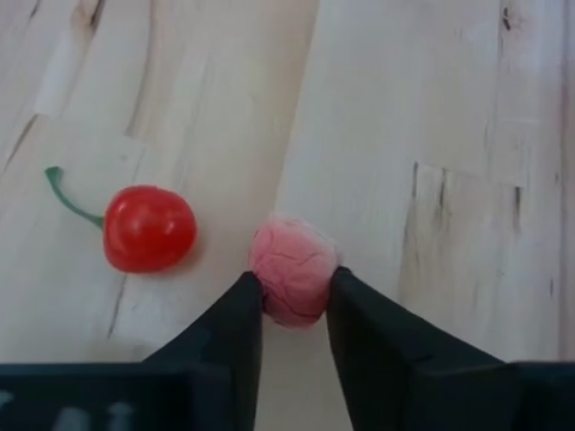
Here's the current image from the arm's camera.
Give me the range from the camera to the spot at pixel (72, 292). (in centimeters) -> It's roughly 11.0 centimeters from the lens.
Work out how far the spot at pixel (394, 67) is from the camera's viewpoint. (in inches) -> Approximately 5.8 inches.
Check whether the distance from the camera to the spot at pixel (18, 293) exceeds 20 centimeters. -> Nope.
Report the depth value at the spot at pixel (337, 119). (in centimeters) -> Somewhere near 13.7 centimeters.
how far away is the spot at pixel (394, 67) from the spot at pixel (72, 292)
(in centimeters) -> Estimated: 13.4 centimeters.
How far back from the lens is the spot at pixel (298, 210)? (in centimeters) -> Around 12.7 centimeters.
